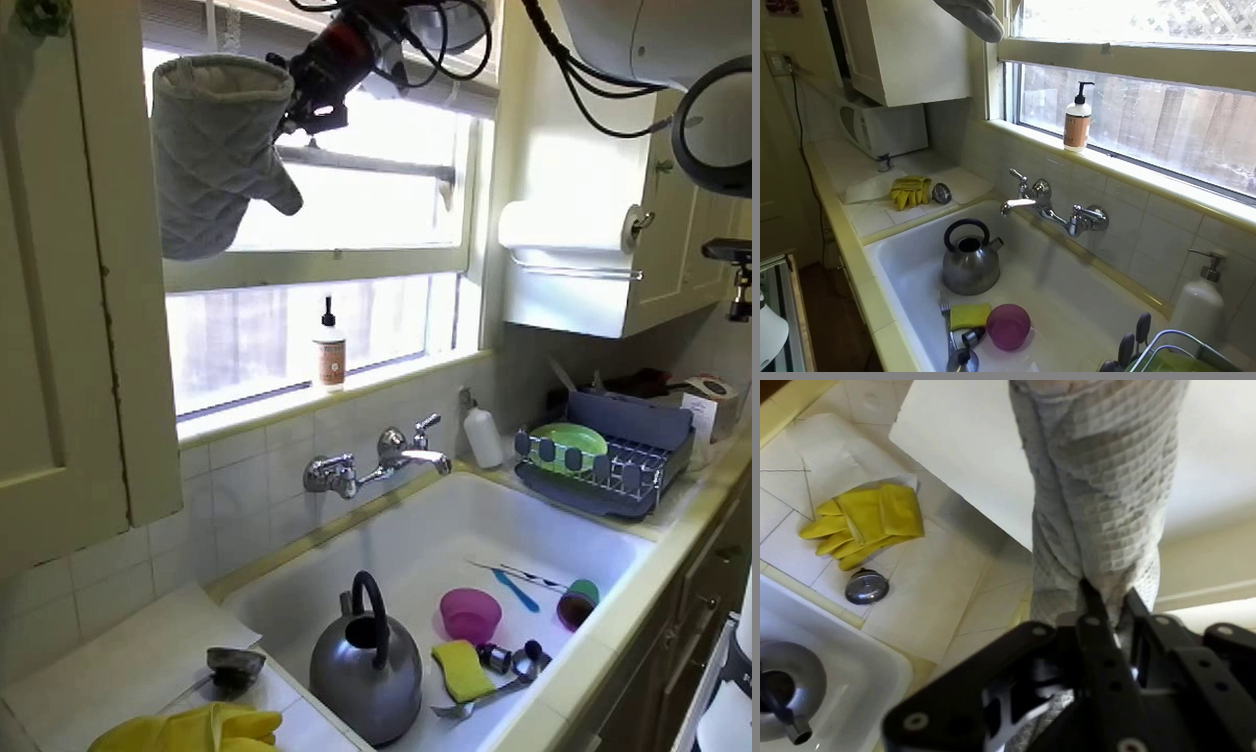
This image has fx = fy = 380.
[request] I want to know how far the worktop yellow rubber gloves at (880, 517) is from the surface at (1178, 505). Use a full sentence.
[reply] The Euclidean distance from the worktop yellow rubber gloves at (880, 517) to the surface at (1178, 505) measures 60.1 cm.
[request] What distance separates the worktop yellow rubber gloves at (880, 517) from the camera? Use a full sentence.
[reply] Measured from the camera, the worktop yellow rubber gloves at (880, 517) is 79.6 cm away.
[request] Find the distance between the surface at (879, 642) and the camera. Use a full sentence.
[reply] The surface at (879, 642) appears at a camera distance of 78.3 cm.
